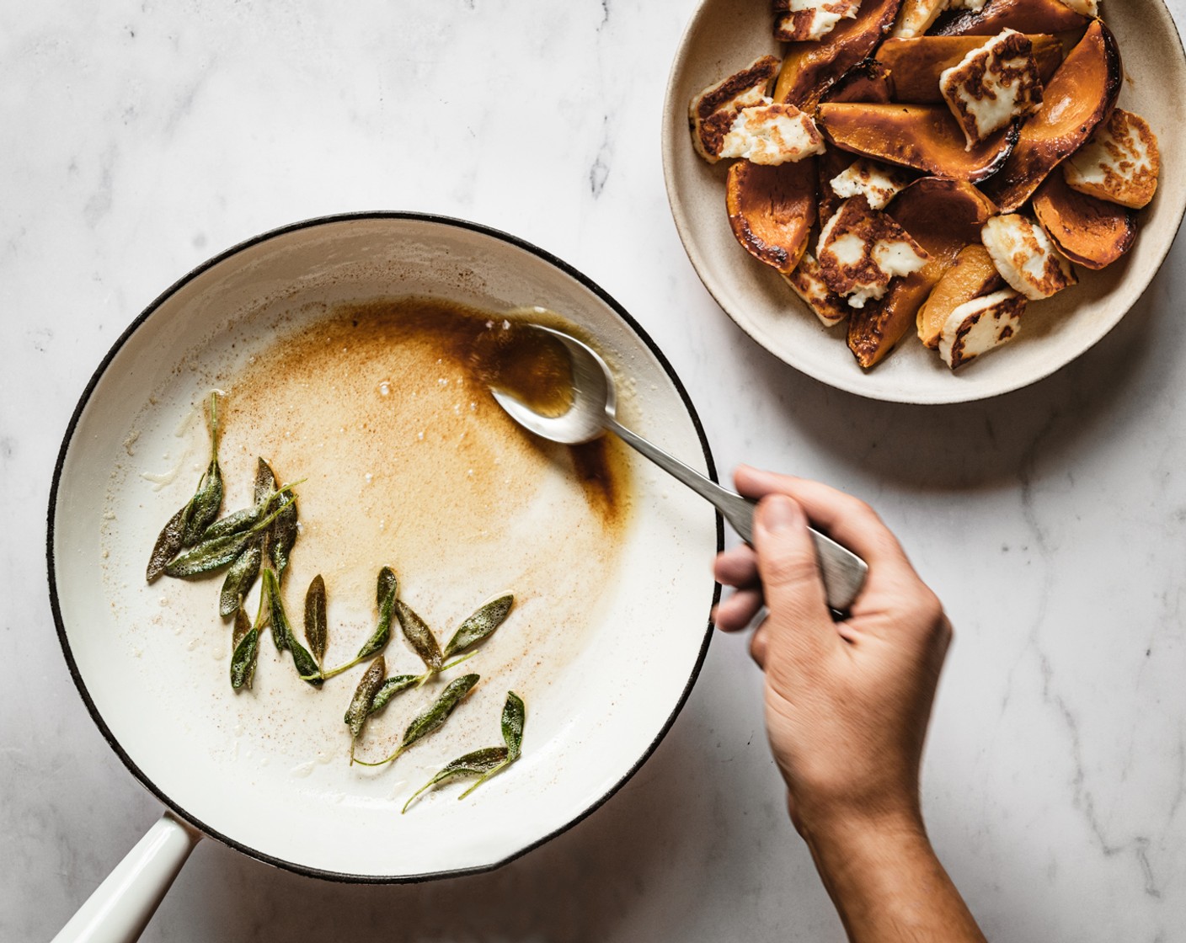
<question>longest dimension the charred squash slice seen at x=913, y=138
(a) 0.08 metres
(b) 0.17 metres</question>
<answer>(a) 0.08 metres</answer>
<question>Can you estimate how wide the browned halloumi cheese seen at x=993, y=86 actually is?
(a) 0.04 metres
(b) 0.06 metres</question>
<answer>(a) 0.04 metres</answer>
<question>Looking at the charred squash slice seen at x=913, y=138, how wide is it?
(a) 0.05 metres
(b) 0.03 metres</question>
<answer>(b) 0.03 metres</answer>
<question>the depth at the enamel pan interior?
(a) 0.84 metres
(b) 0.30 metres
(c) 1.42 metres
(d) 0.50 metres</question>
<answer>(d) 0.50 metres</answer>
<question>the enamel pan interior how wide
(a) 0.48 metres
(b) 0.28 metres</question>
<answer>(b) 0.28 metres</answer>
